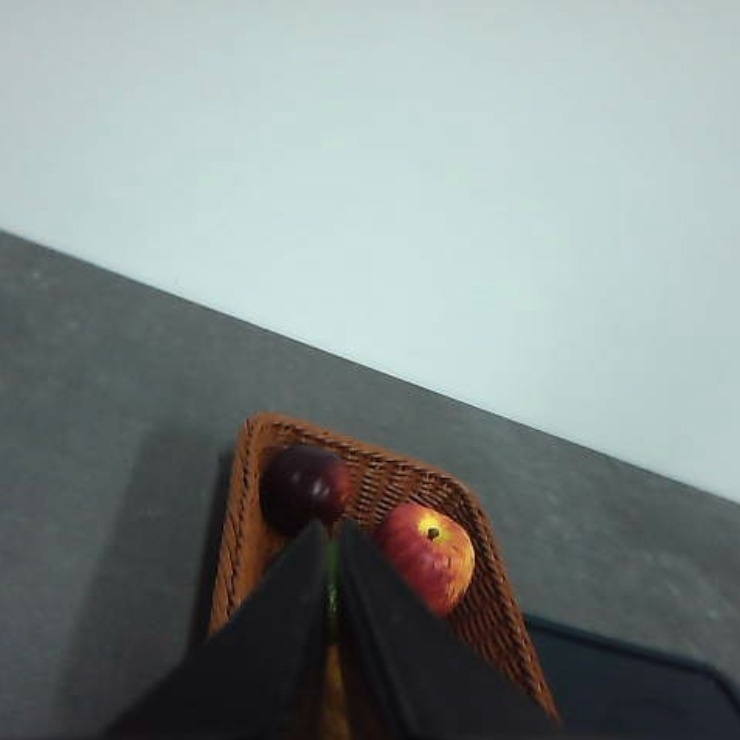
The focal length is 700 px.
Q1. How far left or right should I steer the arm to line up with the wicker basket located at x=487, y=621? [inches]
A1. Looks like 3.8 inches right.

Q2. What is the remaining forward travel for the fingers to reach the wicker basket? [inches]
A2. Close to 10.2 inches.

